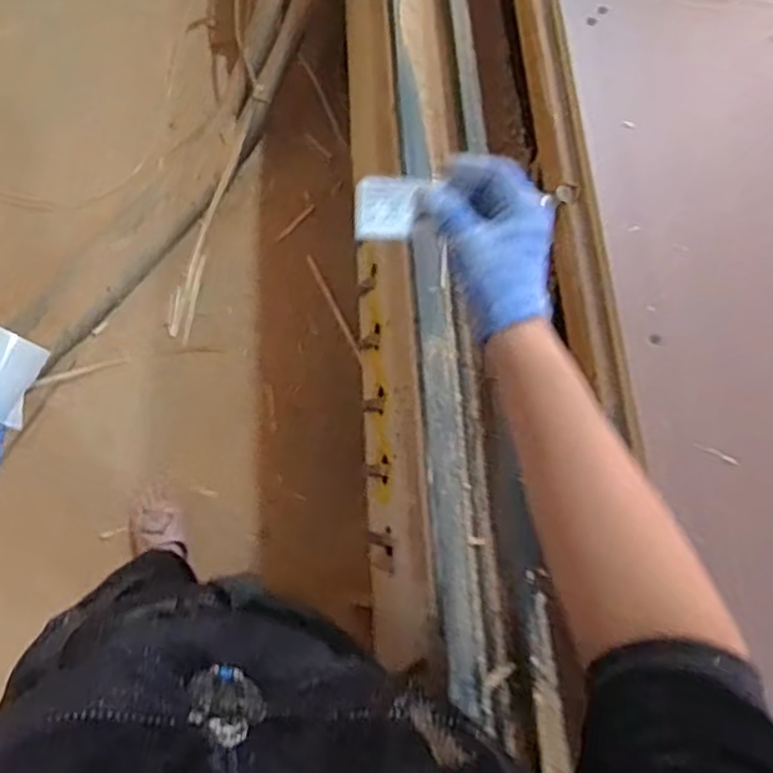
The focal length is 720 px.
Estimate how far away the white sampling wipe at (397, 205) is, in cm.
51.6
